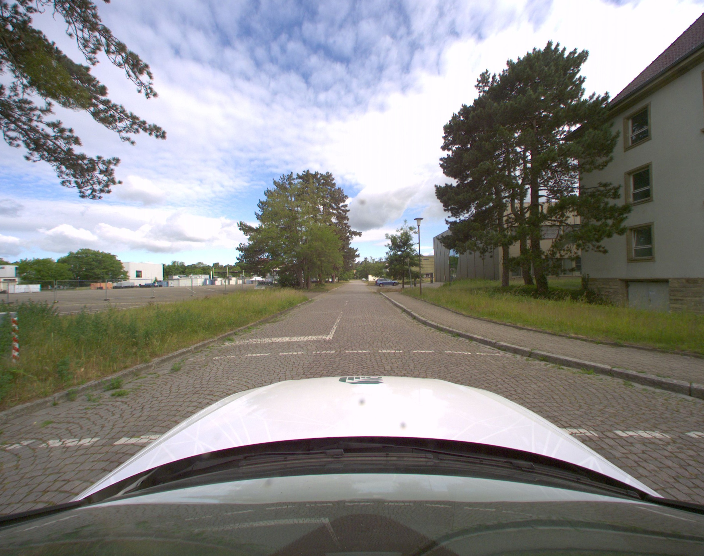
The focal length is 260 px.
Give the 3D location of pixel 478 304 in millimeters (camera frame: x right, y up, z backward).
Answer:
(4712, -1078, -10241)

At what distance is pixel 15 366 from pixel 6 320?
3.23 feet

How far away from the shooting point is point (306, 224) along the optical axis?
106 ft

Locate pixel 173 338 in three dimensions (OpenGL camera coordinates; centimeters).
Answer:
(-419, -141, -603)

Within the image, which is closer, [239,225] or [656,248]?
[656,248]

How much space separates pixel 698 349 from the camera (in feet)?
15.4

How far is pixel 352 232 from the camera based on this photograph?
45.5 metres

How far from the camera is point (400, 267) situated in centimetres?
2809

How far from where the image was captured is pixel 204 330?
7281 mm

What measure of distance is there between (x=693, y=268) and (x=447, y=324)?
50.6ft

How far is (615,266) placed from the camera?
17573mm

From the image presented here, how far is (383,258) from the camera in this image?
98.4 feet

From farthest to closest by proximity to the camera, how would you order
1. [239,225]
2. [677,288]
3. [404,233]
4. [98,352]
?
1. [239,225]
2. [404,233]
3. [677,288]
4. [98,352]

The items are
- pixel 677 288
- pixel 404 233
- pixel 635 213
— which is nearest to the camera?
pixel 677 288

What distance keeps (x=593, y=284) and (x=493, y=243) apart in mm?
9559

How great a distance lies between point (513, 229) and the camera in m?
17.4

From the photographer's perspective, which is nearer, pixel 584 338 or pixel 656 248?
pixel 584 338

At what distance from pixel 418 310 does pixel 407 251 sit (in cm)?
1731

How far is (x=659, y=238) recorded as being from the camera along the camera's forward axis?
15.0 meters

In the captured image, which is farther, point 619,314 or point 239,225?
point 239,225

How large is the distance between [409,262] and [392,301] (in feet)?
36.9

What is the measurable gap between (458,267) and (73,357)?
4655 centimetres

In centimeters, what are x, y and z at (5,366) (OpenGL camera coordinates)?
(-481, -122, -361)
